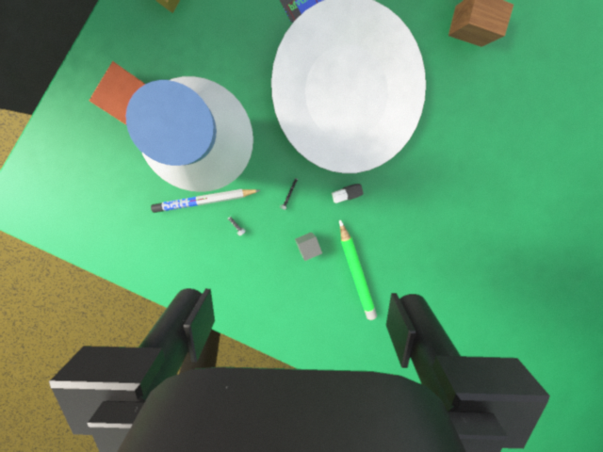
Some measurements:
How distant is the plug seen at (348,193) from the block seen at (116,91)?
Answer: 0.235 m
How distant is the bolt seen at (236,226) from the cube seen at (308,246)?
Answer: 0.083 m
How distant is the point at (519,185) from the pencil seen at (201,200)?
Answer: 0.413 m
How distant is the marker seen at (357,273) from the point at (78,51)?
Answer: 0.358 m
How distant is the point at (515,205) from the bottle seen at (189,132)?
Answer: 0.438 m
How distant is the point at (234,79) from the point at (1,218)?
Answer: 0.262 m
